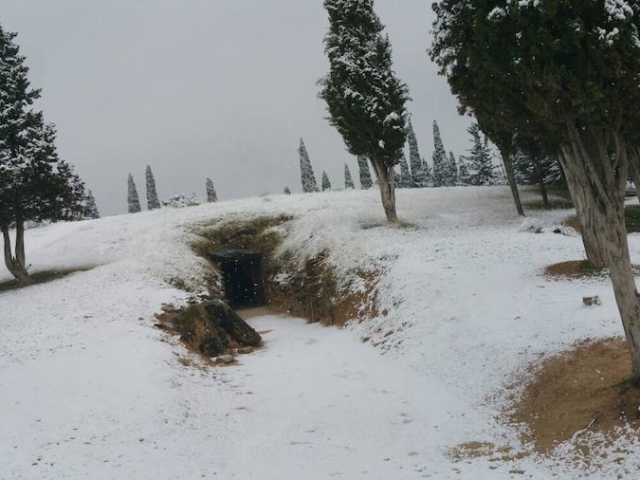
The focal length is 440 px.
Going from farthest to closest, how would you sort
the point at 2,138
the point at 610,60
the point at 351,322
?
the point at 2,138 → the point at 351,322 → the point at 610,60

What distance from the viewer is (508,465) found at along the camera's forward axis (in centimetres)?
698

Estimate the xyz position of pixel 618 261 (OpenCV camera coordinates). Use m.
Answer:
(5.38, 0.39, 7.90)

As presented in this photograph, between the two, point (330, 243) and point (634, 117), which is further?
point (330, 243)

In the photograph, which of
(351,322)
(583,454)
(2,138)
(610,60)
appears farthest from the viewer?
(2,138)

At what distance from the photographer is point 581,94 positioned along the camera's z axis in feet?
26.7

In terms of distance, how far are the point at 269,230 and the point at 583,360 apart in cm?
2248

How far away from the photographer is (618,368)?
844cm

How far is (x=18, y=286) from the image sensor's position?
2388 cm

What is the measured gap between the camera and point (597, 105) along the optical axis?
8.49m

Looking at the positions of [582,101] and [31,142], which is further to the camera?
[31,142]

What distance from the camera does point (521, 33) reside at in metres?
8.23

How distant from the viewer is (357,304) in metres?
19.0

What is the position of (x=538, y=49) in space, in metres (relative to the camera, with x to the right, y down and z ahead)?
(3.99, -3.48, 8.02)

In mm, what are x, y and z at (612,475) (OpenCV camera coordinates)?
(3921, 3164, 5888)

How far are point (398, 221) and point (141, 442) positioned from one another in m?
22.2

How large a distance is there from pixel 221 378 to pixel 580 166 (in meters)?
11.0

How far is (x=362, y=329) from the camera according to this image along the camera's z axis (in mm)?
17243

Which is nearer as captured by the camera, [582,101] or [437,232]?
[582,101]

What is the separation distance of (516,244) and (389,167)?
10.9 m

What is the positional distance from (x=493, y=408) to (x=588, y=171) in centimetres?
515

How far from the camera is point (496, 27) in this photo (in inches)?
336

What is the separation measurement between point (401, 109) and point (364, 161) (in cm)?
4463
